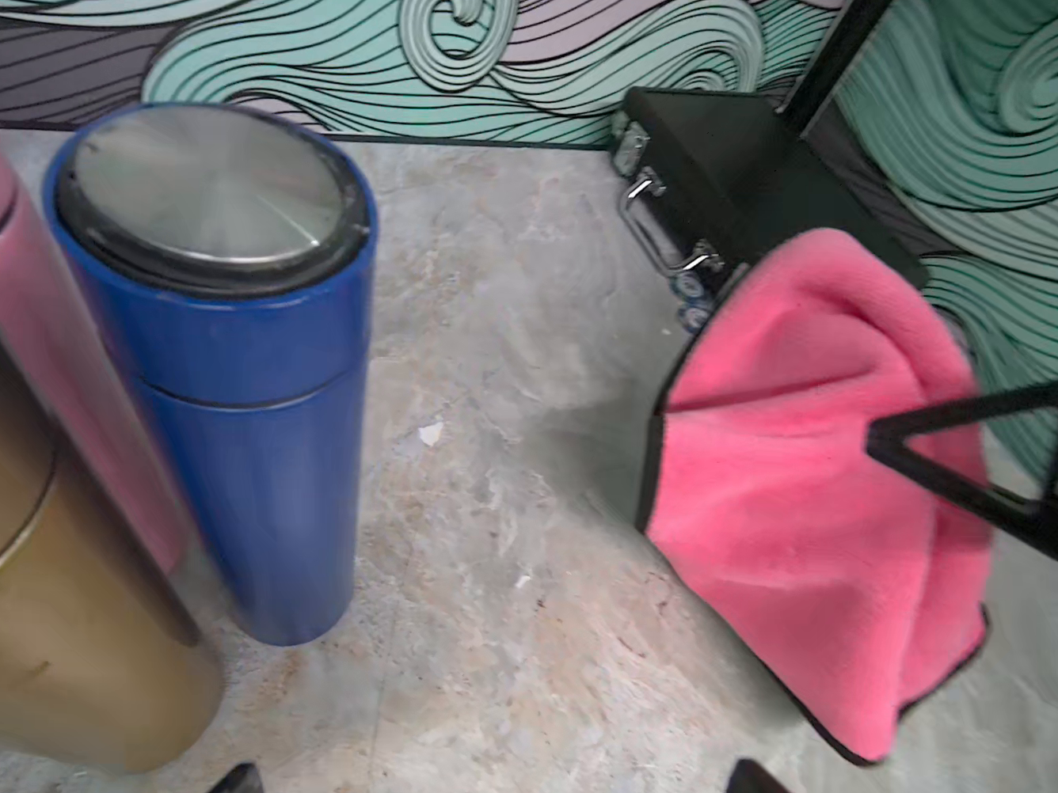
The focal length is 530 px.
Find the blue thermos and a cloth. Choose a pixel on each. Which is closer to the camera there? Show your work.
Blue thermos: at (246, 404), depth ≈ 12.2 cm
Cloth: at (805, 500), depth ≈ 27.8 cm
Compare the depths: 12.2 < 27.8
Answer: blue thermos
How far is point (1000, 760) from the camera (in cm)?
35.3
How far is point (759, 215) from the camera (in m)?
0.493
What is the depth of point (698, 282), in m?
0.524
